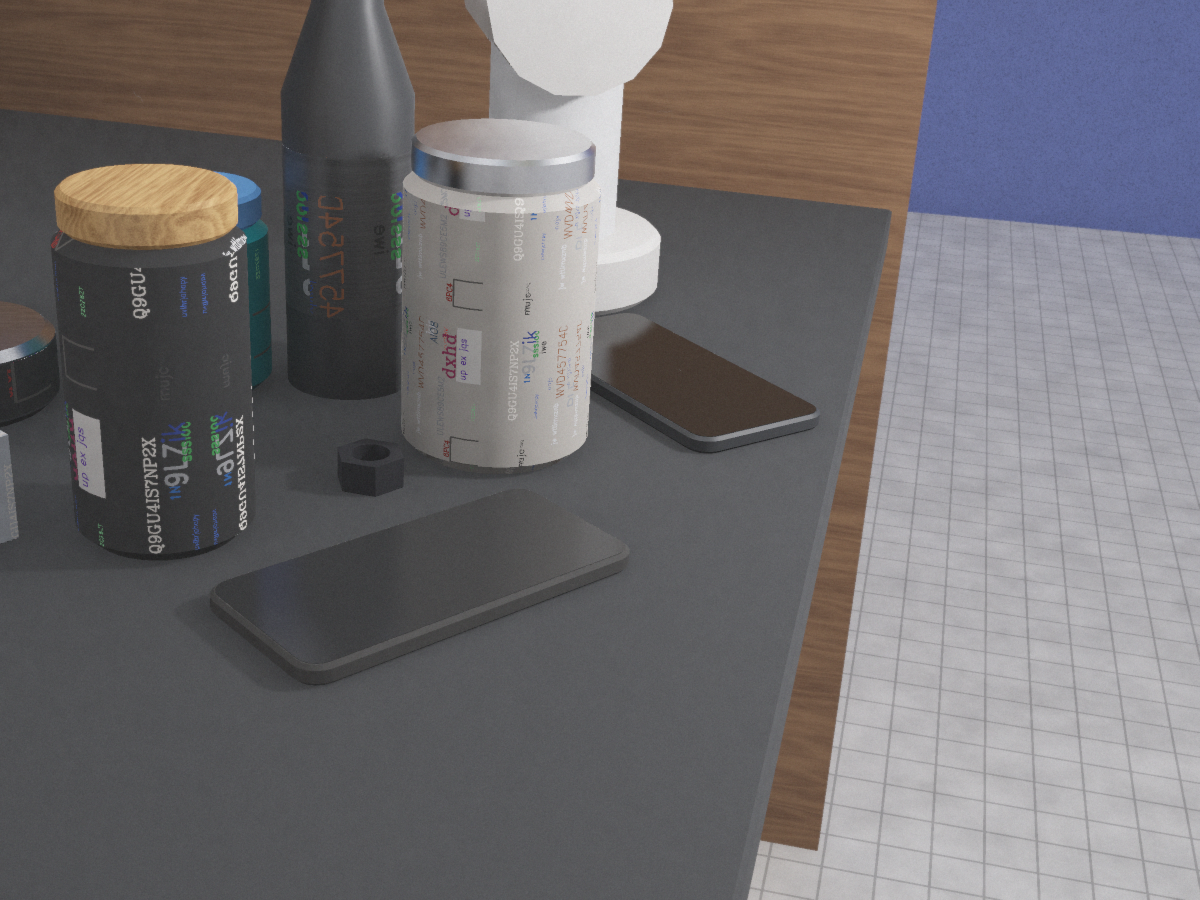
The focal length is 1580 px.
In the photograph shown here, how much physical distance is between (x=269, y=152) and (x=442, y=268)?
22.33 inches

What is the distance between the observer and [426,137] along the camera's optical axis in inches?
25.57

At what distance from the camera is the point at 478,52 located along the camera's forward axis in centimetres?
119.6

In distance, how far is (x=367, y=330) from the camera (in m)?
0.733

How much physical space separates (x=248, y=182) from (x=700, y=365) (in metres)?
0.235

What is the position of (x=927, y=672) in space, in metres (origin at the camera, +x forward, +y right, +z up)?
(1.697, 0.351, -0.239)

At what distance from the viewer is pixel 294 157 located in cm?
70.6

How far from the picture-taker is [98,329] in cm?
55.1

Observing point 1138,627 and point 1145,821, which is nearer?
point 1145,821

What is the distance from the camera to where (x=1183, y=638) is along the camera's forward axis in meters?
1.796

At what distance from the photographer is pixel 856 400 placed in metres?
1.237

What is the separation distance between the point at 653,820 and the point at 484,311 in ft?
0.818

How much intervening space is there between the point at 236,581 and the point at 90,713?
0.081 metres

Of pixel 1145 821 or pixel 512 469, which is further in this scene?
pixel 1145 821

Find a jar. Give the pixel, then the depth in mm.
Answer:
(498,293), 640 mm

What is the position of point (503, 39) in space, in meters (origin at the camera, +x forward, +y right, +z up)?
(0.805, -0.049, 0.209)

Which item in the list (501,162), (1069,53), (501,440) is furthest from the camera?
(1069,53)

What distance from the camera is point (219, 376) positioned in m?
0.571
